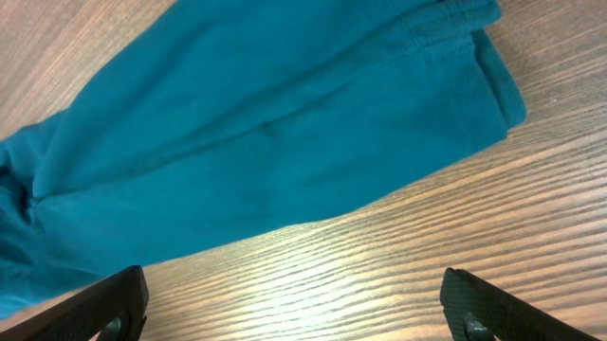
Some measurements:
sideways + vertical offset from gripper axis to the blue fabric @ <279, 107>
Left: 2 centimeters, up: 2 centimeters.
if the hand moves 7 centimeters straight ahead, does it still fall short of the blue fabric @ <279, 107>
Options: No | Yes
Yes
